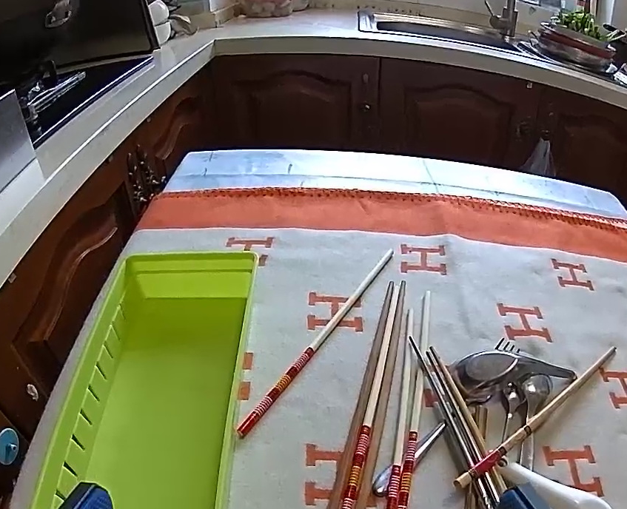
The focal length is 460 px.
1. Estimate how far from the lens the lime-green tray seen at <154, 436> is.
A: 6.6 centimeters
B: 59.3 centimeters
C: 28.4 centimeters
D: 13.7 centimeters
C: 28.4 centimeters
2. Distance of the lime-green tray seen at <154, 436> relative to point <317, 220>?
A: 28.7 centimeters
B: 43.2 centimeters
C: 19.1 centimeters
A: 28.7 centimeters
3. What depth does the camera see point <329, 15> at?
A: 118.3 centimeters
B: 180.0 centimeters
A: 118.3 centimeters
4. From where this photo was taken, how far away is point <446, 131>?
A: 98.0 centimeters
B: 49.0 centimeters
C: 195.9 centimeters
D: 24.5 centimeters
A: 98.0 centimeters
5. camera to point <11, 32> distance pls
A: 137.5 centimeters
B: 82.1 centimeters
C: 29.2 centimeters
D: 49.0 centimeters
D: 49.0 centimeters
6. Compute the depth of point <81, 281> in camera coordinates.
A: 50.3 centimeters
B: 29.3 centimeters
C: 17.1 centimeters
D: 9.9 centimeters
A: 50.3 centimeters
7. Point <286, 459> vs point <317, 220>, which is nearer the lens?
A: point <317, 220>
B: point <286, 459>
B: point <286, 459>
8. How far back from the lens is point <452, 299>?
A: 21.5 centimeters
B: 11.5 centimeters
C: 6.2 centimeters
D: 40.1 centimeters
D: 40.1 centimeters
